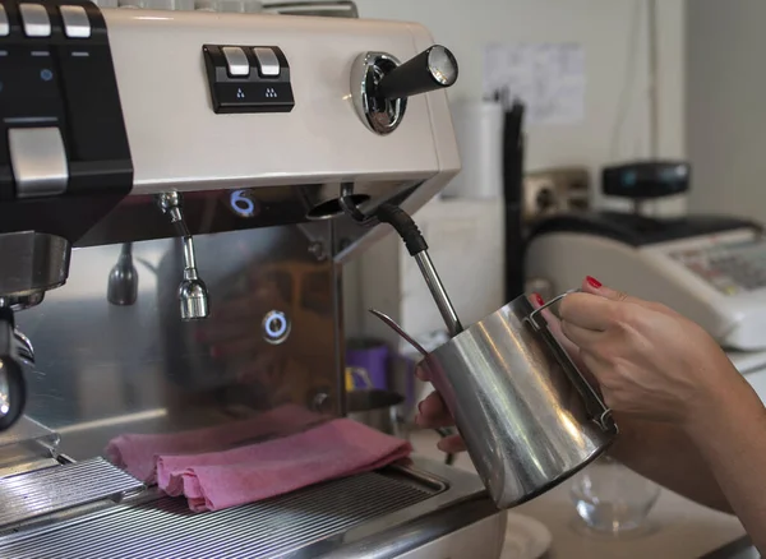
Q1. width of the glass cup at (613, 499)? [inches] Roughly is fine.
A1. 3 inches

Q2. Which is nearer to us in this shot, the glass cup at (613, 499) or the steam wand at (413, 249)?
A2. The steam wand

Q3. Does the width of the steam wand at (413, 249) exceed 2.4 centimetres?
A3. No

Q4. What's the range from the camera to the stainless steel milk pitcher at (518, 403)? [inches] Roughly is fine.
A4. 35 inches

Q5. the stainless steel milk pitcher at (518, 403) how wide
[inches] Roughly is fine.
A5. 3 inches

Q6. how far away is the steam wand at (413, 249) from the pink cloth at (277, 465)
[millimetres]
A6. 203 millimetres

